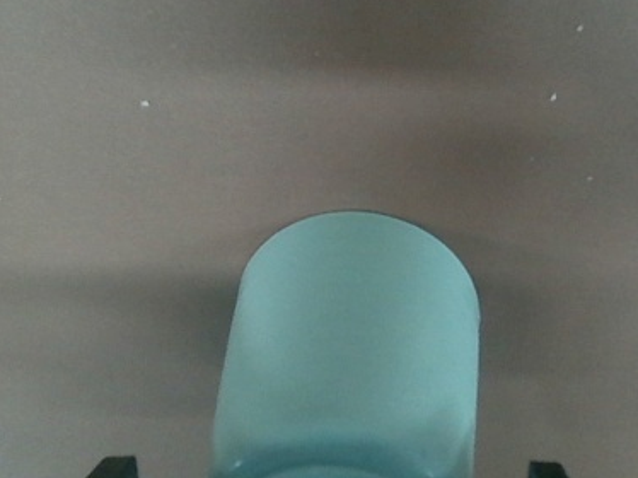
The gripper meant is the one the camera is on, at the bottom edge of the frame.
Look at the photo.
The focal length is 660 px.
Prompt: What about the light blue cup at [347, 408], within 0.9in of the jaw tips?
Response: No

